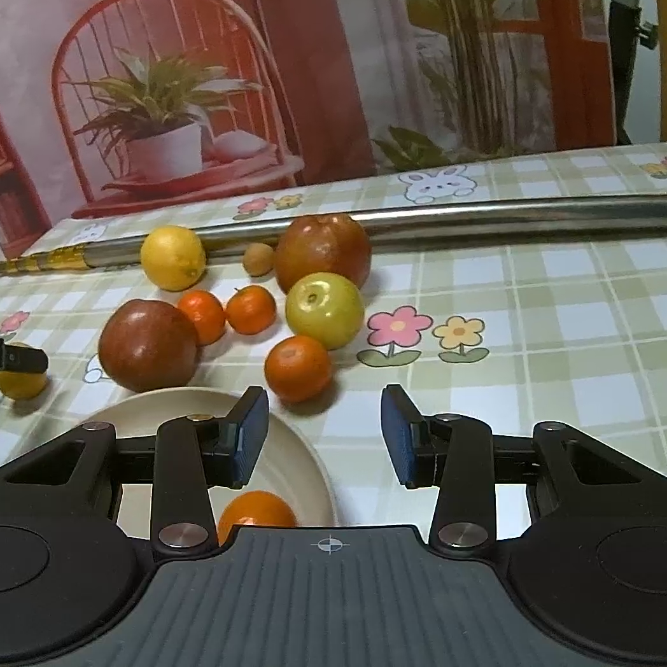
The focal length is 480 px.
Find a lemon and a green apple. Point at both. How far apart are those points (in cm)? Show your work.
Lemon: pixel (171, 251), depth: about 37.5 cm
Green apple: pixel (322, 303), depth: about 27.4 cm
Offset across the image: about 13.0 cm
Depth offset = 37.5 - 27.4 = 10.1 cm
Total distance = sqrt(offset across the image^2 + depth offset^2) = sqrt(13.0^2 + 10.1^2) = 16.5 cm
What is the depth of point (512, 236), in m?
0.342
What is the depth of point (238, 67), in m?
0.646
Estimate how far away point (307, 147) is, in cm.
71.5
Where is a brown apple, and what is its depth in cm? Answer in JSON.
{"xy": [146, 344], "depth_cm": 26.4}
